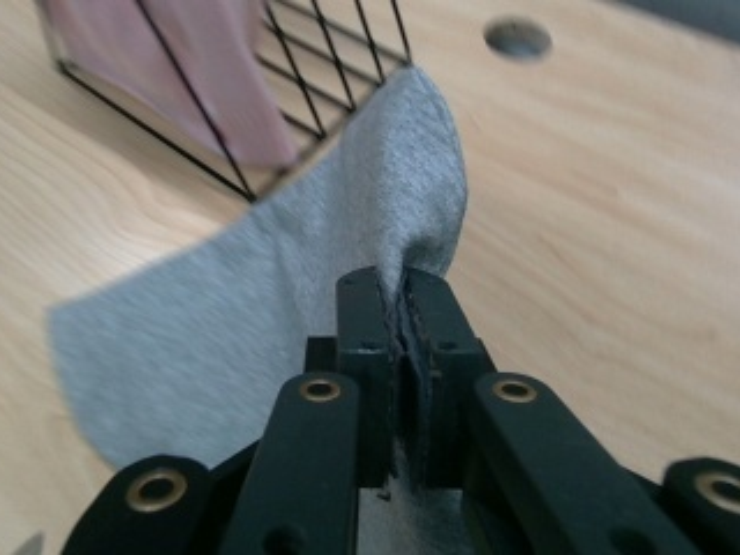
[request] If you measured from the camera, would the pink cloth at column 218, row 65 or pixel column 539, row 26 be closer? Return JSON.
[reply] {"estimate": "pink cloth at column 218, row 65"}
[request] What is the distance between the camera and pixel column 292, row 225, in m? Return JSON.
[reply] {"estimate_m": 0.271}
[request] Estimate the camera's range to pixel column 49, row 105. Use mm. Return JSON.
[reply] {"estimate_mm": 320}
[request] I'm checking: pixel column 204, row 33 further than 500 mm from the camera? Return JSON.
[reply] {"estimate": false}
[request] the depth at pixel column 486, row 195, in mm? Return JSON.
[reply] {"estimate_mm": 297}
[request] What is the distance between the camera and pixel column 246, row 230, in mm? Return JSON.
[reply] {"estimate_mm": 272}
